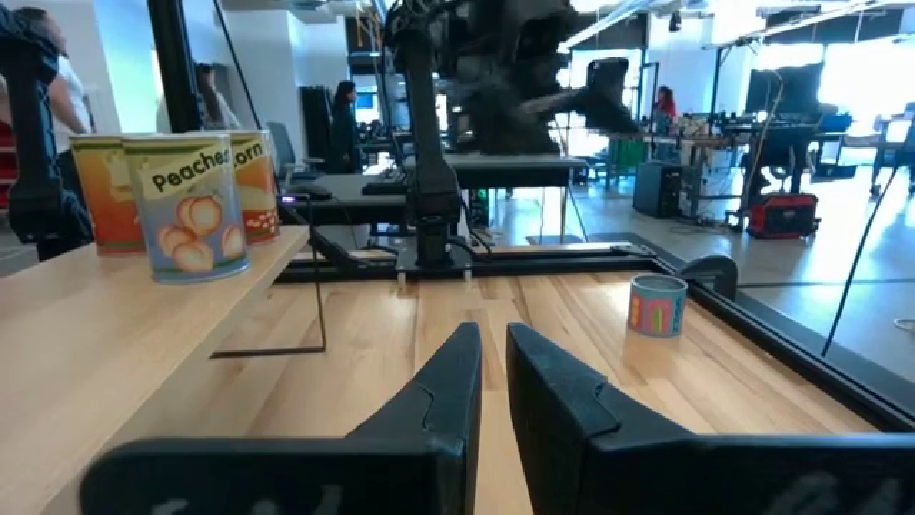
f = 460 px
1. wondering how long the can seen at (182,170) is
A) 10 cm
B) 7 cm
A
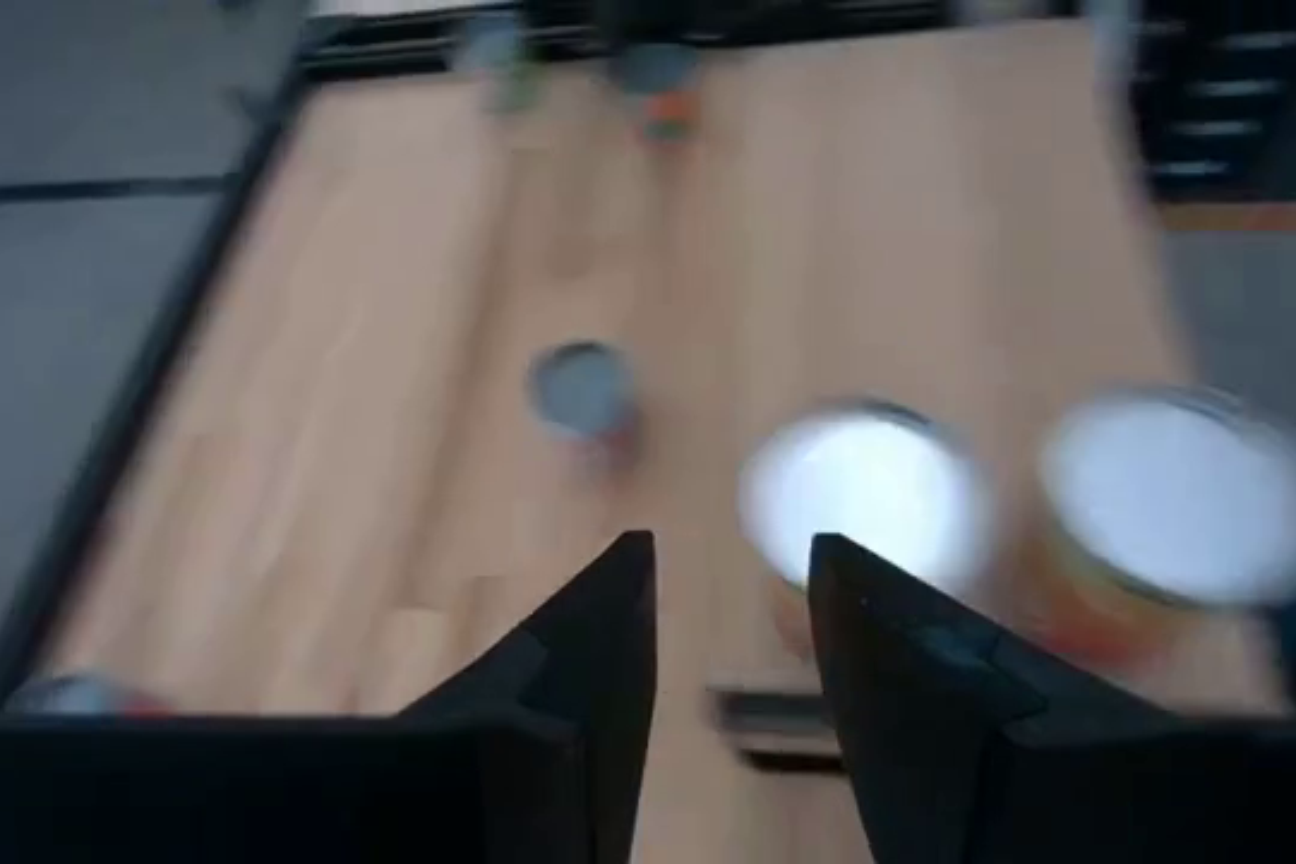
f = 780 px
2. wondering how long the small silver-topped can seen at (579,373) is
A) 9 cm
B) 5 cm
A
